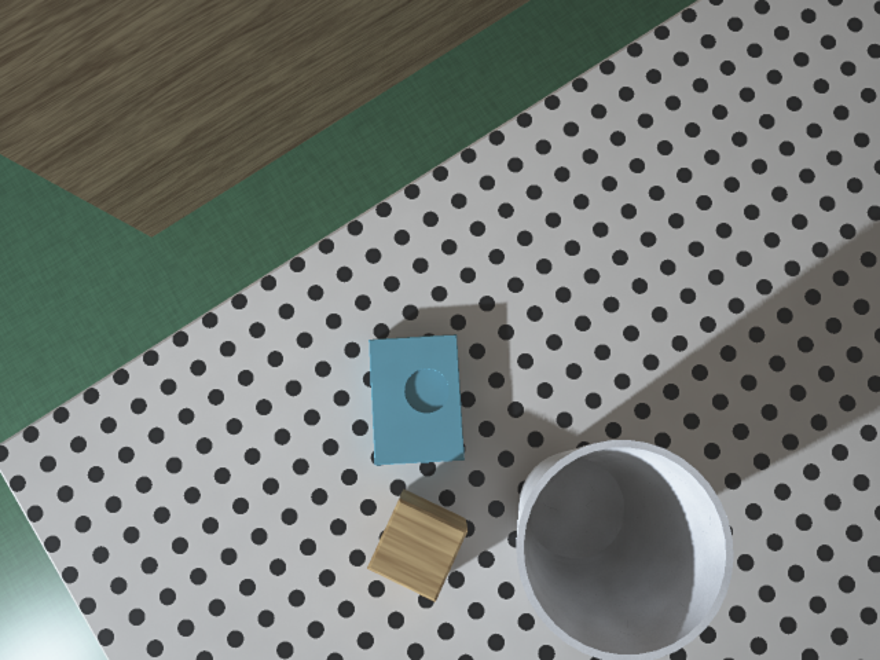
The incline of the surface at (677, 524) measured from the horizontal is 83 deg.
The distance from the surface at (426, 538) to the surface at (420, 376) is 0.086 metres.
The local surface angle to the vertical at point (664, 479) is 7 deg.
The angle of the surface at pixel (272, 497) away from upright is 90 deg.
